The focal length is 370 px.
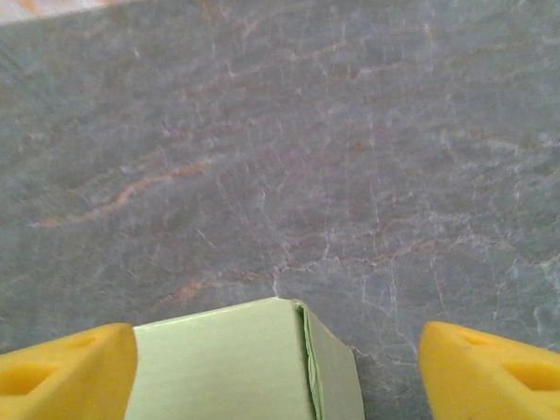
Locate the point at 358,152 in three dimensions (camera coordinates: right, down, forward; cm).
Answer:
(5.5, -4.0, 25.3)

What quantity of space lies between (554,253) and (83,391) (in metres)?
0.216

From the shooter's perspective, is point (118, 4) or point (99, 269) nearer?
point (99, 269)

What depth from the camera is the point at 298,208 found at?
24.7cm

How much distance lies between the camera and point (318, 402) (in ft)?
0.331

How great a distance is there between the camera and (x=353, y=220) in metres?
0.231

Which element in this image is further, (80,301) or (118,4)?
(118,4)

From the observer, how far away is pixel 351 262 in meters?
0.219

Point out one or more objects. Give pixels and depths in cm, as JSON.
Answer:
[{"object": "paper box", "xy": [226, 369], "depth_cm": 10.9}]

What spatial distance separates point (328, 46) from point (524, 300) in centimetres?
23.9

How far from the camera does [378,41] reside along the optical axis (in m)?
0.295

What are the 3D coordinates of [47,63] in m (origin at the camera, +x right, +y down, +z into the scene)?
(-0.299, -0.187, 0.457)

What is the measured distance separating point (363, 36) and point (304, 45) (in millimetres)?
51

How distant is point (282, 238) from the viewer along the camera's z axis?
241 millimetres

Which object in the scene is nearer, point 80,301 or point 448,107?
point 448,107

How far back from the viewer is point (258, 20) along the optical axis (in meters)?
0.359

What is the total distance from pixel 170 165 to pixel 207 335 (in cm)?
21.4

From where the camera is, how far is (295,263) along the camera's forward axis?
0.230 meters
